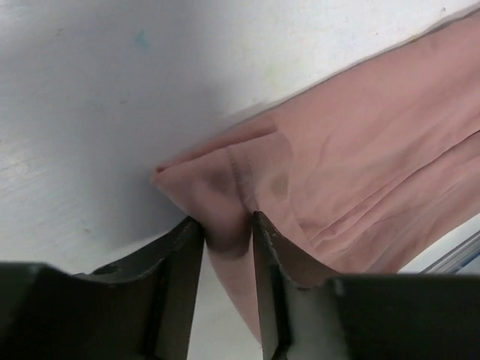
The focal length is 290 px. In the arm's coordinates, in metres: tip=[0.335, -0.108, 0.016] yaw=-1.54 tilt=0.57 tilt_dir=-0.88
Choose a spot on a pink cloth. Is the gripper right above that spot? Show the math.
Pink cloth: at (360, 165)
Where the gripper would land: (227, 216)
Offset right in the image ≈ 0.092 m
Offset up in the image ≈ 0.007 m
Image right, in the arm's axes = (cos(yaw), sin(yaw)) = (cos(-1.54), sin(-1.54)) = (0.031, -1.000)
Image up, in the arm's axes = (-sin(yaw), cos(yaw)) = (1.000, 0.031)
Move = offset right · image right + offset up · image up = 0.092 · (0.031, -1.000) + 0.007 · (1.000, 0.031) = (0.010, -0.092) m
Goal = tip + move = (0.335, -0.108) + (0.010, -0.092) = (0.345, -0.200) m
Distance to move = √(0.010² + (-0.092)²) = 0.093 m
Lined up (within 0.02 m)? 0.093 ≥ 0.02, so no
